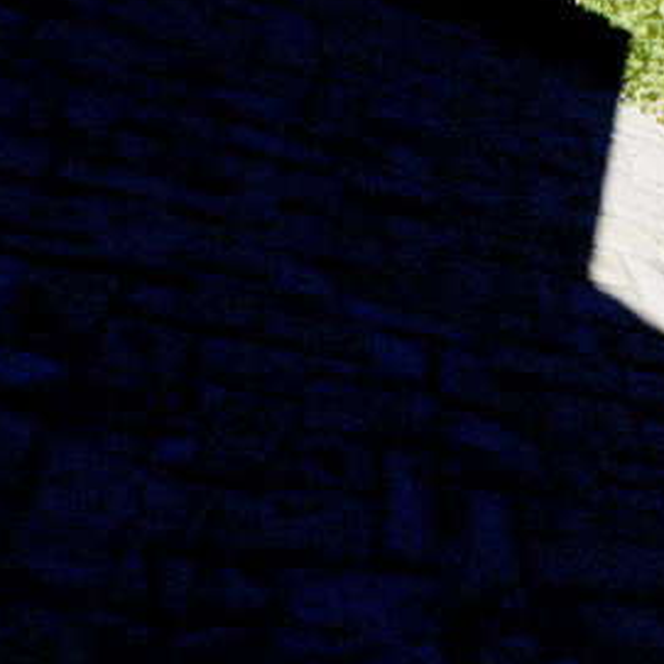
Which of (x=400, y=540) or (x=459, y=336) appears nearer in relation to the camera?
(x=400, y=540)

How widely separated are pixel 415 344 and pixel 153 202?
1.32 m

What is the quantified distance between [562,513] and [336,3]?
4.05 m

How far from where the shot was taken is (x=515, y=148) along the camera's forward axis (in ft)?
16.0

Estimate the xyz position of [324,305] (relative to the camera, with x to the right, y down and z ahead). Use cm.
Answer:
(-1, -13, 352)

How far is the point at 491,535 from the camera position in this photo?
295 cm

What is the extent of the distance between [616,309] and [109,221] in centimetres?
250

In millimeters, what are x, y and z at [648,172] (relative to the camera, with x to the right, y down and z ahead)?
(2237, -1121, 5145)

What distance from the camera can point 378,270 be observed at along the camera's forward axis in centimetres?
375

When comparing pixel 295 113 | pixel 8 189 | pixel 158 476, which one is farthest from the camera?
pixel 295 113

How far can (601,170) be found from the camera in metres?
4.98

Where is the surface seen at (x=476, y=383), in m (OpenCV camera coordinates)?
(0.65, 0.21, 3.43)

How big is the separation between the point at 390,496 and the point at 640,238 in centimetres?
256

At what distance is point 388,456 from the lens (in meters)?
3.08

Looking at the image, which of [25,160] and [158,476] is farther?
[25,160]

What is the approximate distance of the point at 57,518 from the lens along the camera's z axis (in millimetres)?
2676

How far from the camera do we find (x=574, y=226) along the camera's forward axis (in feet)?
14.6

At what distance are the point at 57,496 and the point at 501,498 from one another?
1507 mm

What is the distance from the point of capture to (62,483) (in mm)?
2749

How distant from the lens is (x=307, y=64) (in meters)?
4.84

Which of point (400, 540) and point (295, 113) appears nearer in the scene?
point (400, 540)

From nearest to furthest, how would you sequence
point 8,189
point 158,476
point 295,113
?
point 158,476
point 8,189
point 295,113

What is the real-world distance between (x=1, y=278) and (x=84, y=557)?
45.5 inches
